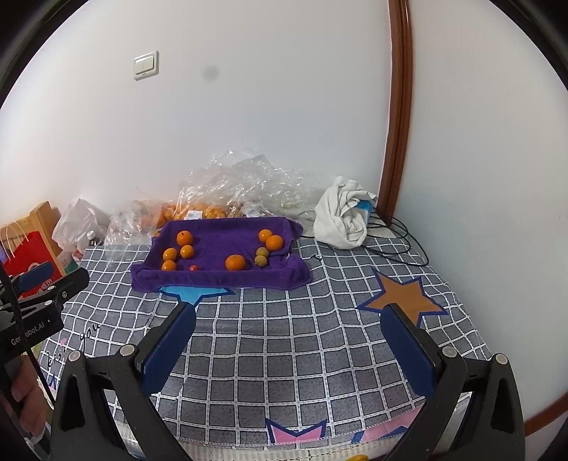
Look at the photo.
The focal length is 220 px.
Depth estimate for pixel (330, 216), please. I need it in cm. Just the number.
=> 51.1
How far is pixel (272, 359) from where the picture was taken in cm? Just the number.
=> 29.2
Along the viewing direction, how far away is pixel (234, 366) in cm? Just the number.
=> 28.1
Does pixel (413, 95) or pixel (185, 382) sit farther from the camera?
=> pixel (413, 95)
